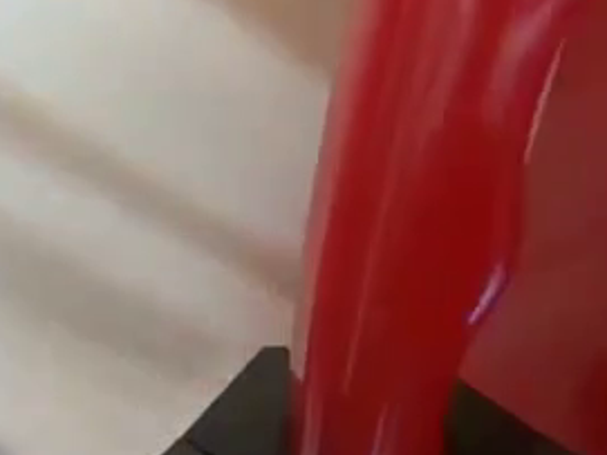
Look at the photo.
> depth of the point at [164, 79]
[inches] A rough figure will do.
approx. 6 in
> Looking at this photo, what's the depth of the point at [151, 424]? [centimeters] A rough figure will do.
approx. 18 cm
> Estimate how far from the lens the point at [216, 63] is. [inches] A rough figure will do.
approx. 6 in
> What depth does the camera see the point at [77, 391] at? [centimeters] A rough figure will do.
approx. 17 cm
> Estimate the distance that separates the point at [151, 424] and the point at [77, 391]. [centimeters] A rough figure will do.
approx. 2 cm
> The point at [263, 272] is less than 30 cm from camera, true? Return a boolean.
true
